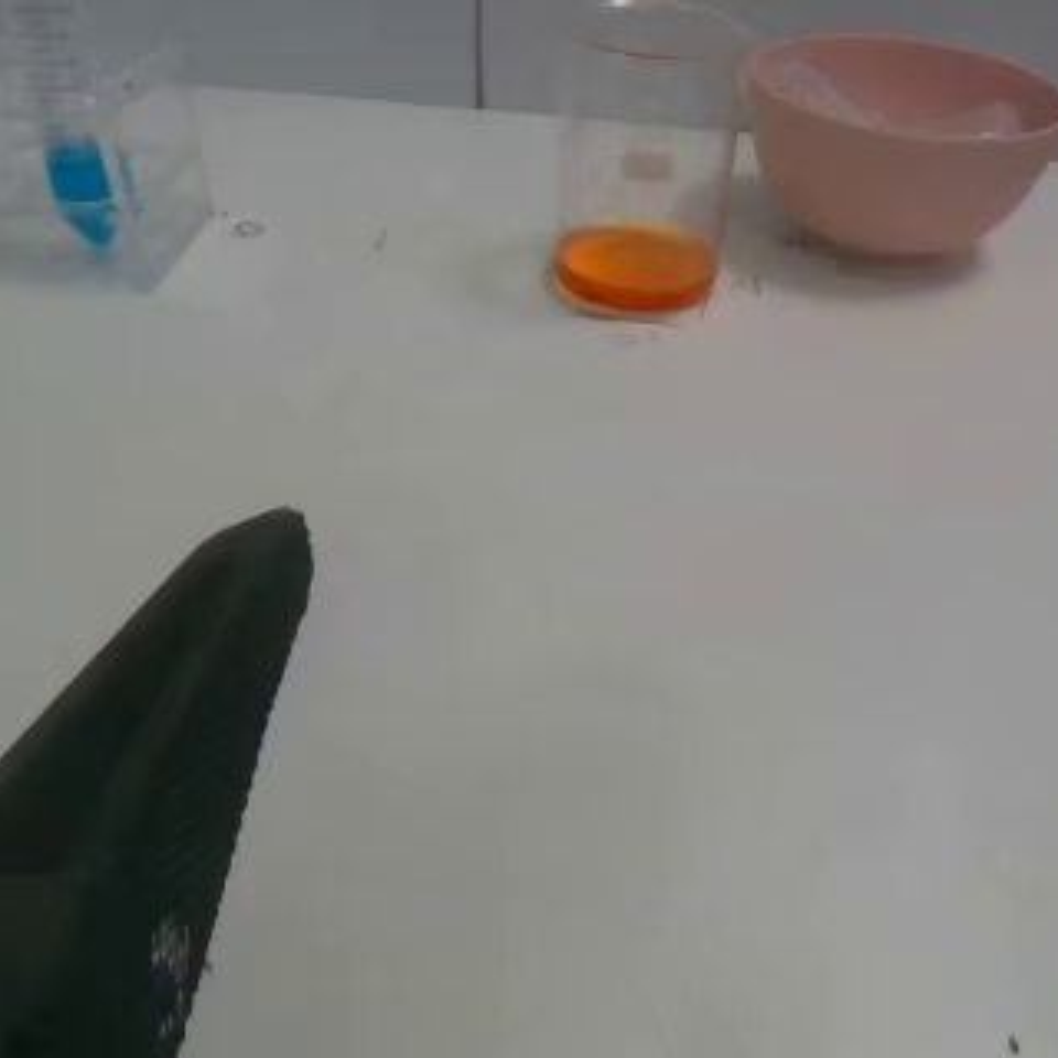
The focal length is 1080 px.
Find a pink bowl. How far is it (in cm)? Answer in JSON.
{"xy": [900, 183], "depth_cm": 45.5}
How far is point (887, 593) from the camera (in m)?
0.337
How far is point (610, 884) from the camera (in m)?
0.252
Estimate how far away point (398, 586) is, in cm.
32.4
